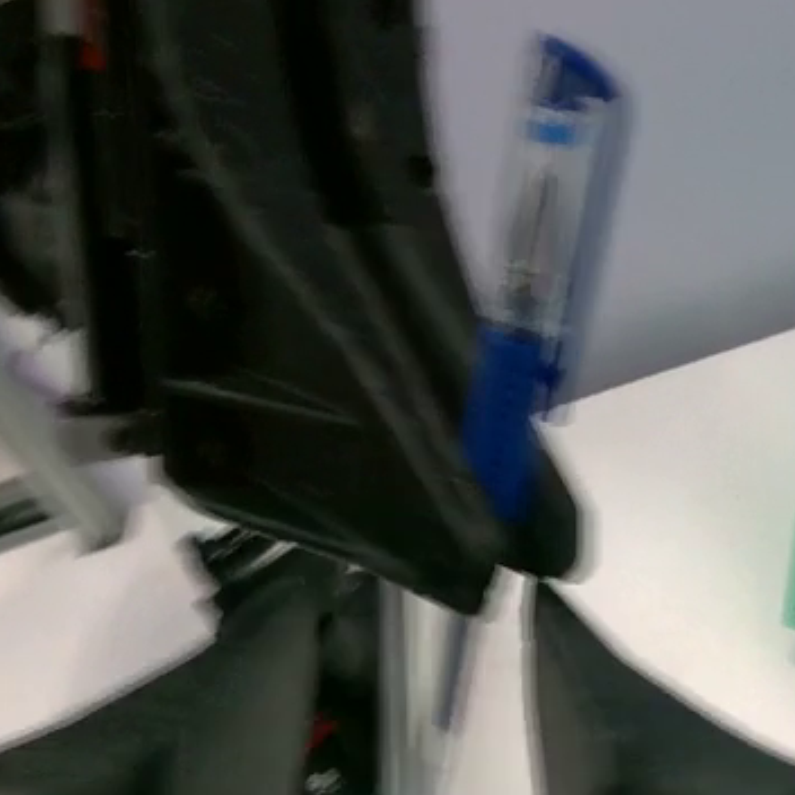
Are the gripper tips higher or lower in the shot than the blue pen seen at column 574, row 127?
lower
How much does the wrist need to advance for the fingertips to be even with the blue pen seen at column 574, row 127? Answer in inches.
0.8 inches
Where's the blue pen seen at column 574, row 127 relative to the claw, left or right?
right
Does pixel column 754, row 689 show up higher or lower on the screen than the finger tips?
lower
